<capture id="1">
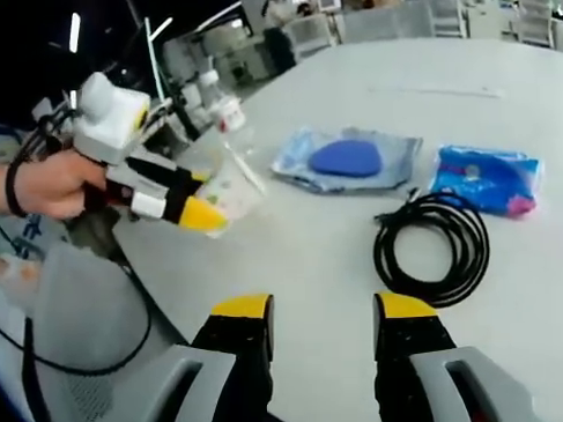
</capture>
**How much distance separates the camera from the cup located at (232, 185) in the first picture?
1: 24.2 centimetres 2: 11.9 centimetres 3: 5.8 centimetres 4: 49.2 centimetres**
1

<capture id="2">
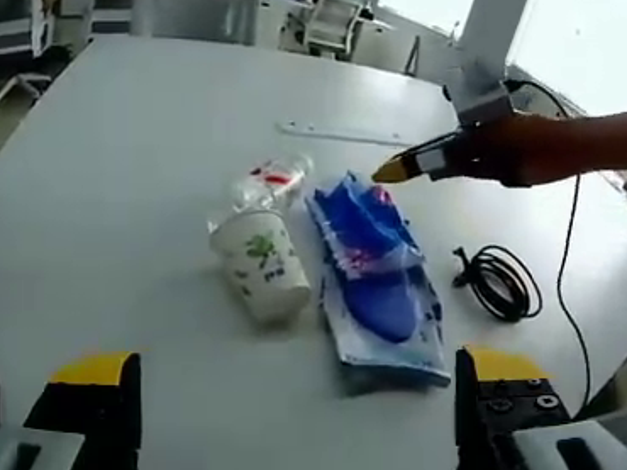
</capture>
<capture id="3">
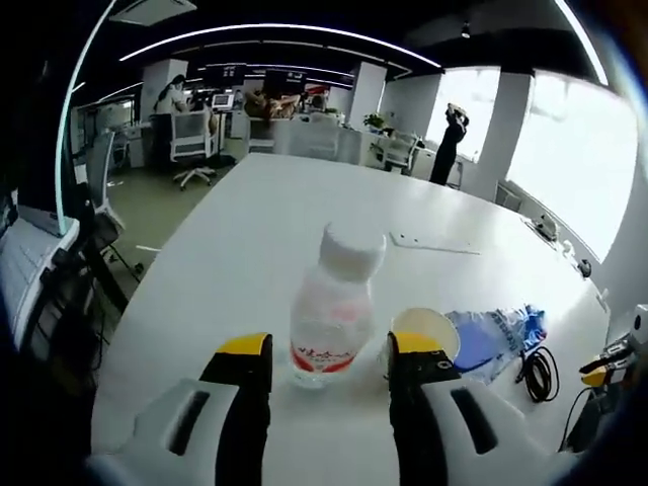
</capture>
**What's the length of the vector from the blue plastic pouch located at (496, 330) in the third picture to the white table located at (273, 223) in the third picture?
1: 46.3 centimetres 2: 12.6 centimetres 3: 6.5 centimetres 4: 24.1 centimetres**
1

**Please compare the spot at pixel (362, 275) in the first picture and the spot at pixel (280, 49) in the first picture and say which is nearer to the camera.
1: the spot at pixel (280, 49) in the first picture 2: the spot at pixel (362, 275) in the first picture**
2

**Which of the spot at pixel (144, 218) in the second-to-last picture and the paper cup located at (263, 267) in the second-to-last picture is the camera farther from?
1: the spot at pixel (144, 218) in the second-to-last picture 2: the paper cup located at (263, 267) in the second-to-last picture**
1

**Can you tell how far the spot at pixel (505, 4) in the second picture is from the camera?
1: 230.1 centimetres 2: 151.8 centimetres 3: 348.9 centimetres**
1

